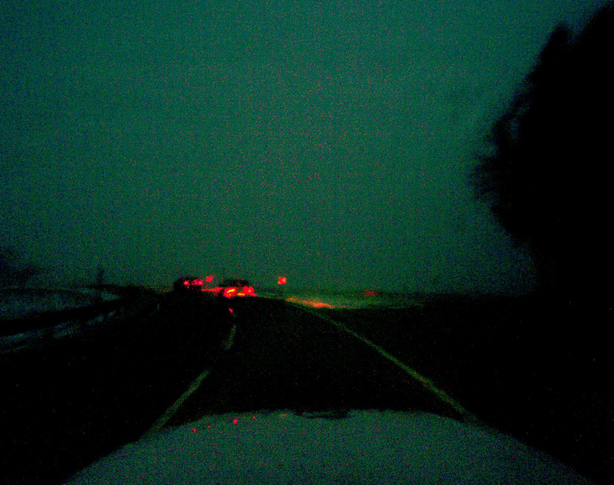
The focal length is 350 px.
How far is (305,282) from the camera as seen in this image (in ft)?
82.3

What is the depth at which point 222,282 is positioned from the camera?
35.1 m

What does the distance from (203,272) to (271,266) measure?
16.5 metres

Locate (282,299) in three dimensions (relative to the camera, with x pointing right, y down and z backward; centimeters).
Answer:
(-153, 361, -2226)

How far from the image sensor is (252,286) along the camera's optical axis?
2183cm

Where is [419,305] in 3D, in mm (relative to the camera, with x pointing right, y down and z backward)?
(7040, 3874, -21743)

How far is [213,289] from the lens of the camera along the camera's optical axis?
129 ft

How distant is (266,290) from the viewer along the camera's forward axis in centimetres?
2497

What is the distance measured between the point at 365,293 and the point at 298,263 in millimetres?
5677

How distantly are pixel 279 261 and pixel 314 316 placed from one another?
11.8 metres

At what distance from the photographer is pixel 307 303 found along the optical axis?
19561mm

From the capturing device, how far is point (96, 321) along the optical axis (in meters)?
11.5

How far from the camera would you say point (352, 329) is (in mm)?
10116

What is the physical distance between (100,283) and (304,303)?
10.9m

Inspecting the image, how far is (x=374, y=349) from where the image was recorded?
7333 mm

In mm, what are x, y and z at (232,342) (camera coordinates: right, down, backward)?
(-1869, 2475, -8778)

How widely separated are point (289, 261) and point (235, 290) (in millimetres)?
5164
